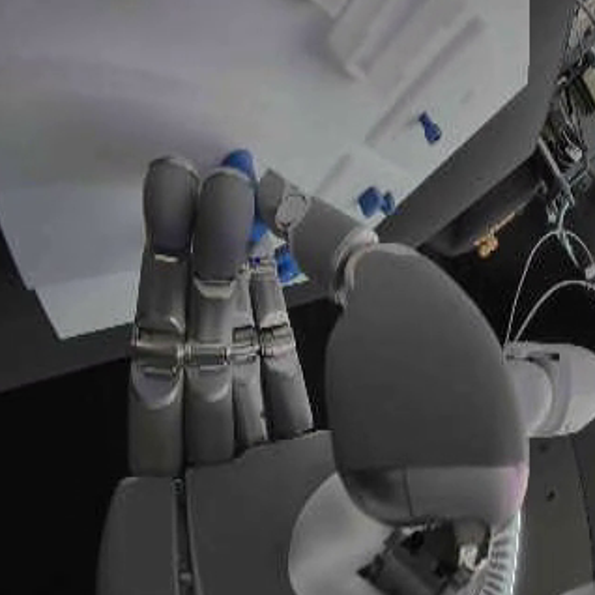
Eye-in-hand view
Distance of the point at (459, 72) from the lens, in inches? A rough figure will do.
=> roughly 5 in
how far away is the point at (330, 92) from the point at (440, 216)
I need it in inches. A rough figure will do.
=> roughly 19 in
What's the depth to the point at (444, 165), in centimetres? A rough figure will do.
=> roughly 28 cm
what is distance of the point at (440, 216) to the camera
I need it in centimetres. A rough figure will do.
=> roughly 50 cm
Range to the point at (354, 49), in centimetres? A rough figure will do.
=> roughly 10 cm
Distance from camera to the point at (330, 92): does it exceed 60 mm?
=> yes
